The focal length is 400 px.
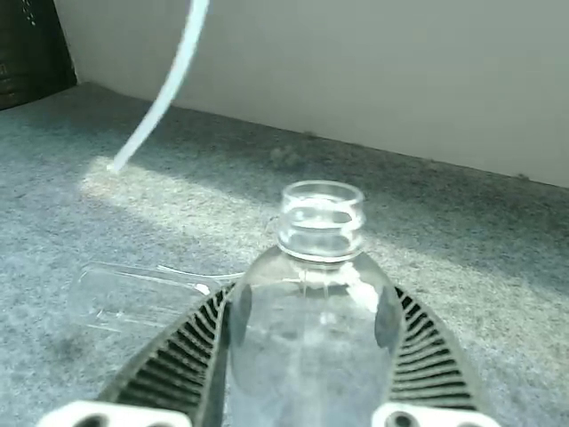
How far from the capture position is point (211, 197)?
0.400m

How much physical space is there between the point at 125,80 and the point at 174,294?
47.7 centimetres

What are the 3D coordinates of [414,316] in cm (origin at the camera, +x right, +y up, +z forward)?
(3.0, -2.5, 9.9)

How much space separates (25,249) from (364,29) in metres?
0.384

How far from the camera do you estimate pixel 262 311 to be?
10.0cm

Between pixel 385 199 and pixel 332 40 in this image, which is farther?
pixel 332 40

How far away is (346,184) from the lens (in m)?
0.419

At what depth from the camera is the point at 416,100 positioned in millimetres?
438

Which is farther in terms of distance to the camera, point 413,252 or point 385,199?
point 385,199

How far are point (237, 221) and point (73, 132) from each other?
31.3 centimetres

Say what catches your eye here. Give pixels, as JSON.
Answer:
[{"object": "open-necked bottle", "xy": [321, 223]}]

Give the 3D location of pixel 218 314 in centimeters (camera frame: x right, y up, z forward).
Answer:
(-1.9, -2.5, 10.1)

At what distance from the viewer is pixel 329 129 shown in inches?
19.97

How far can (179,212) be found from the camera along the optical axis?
0.379 metres

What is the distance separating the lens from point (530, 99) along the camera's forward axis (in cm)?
38.5

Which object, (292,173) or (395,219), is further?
(292,173)

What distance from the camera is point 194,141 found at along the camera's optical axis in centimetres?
50.9

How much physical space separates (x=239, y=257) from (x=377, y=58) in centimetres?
26.8
